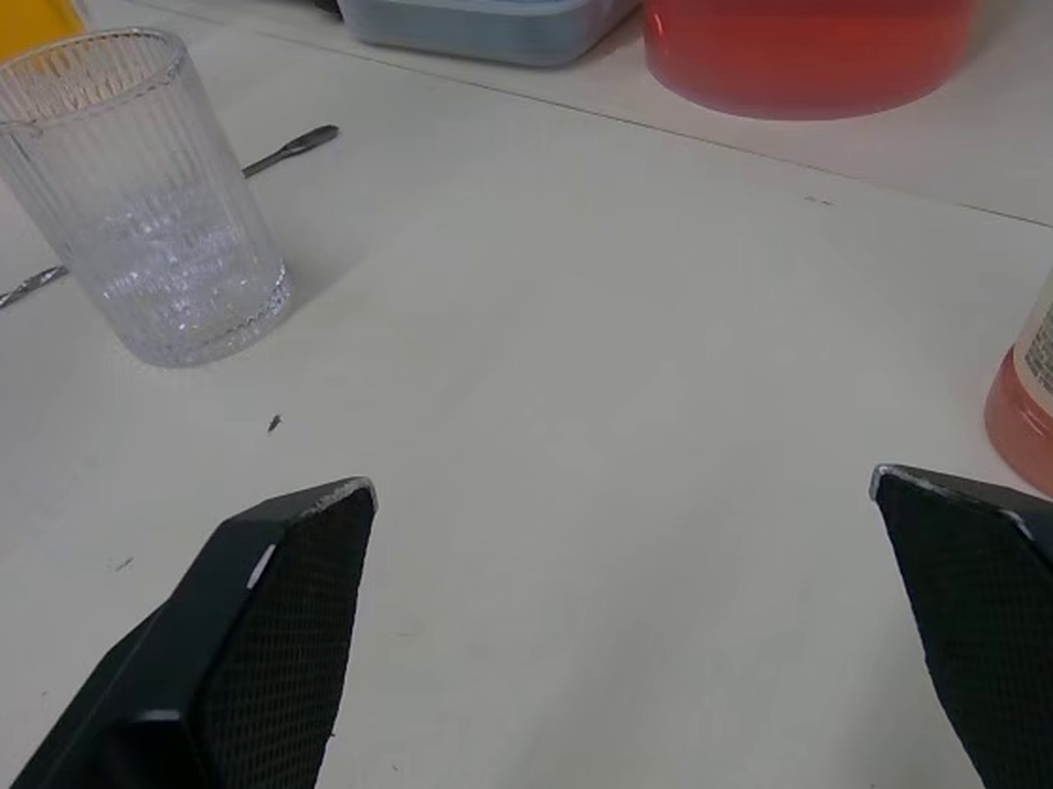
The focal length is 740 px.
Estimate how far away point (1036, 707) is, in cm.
6.9
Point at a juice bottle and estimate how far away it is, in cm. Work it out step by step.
Location: (778, 76)
Opposite edges: (648, 59), (959, 59)
Apparent size = 959 - 648 = 311 px
True size ≈ 14.5 cm
Depth = focal length * true size / apparent size = 740 * 14.5 / 311 = 34.5 cm
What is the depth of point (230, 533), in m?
0.07
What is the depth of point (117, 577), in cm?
21.0
